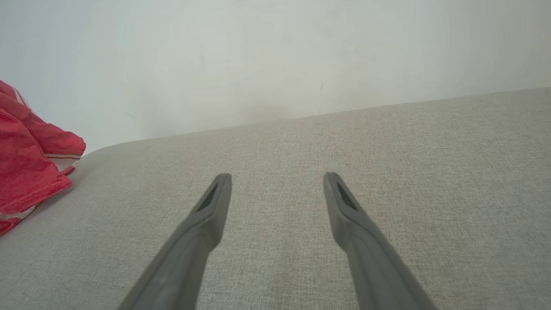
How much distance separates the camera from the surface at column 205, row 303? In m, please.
About 0.163 metres.
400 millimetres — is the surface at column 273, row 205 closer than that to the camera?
Yes.
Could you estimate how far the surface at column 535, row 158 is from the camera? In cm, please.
About 18.4 centimetres.
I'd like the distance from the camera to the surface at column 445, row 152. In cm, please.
About 21.9 centimetres.
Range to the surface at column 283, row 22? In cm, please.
About 45.1 centimetres.
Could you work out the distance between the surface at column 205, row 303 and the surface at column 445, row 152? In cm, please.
About 24.7 centimetres.
